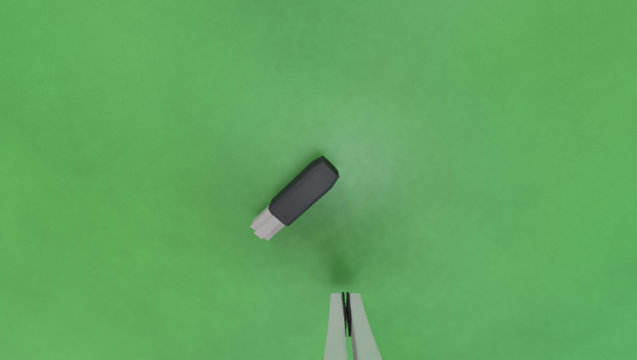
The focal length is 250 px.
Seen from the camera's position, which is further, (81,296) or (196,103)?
(81,296)

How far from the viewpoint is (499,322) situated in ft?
0.52

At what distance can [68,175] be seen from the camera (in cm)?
12.8

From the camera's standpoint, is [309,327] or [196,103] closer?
[196,103]

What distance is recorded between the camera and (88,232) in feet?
0.46

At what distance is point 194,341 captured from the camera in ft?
0.56

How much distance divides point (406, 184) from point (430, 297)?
0.08m

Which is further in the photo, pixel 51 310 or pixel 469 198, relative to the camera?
pixel 51 310

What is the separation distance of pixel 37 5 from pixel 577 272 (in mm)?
293

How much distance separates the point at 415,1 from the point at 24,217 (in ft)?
0.73

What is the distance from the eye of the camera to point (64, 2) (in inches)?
3.97

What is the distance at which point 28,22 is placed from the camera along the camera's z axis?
104 mm

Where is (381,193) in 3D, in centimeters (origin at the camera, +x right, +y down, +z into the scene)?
(3.2, 0.7, 12.8)

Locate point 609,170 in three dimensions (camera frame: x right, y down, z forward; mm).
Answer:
(142, -5, 122)

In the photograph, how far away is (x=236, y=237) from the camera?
13.9 cm

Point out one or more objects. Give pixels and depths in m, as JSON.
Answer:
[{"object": "plug", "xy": [296, 197], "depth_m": 0.114}]

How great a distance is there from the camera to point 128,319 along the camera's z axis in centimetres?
16.3

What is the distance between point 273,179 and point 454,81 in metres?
0.09
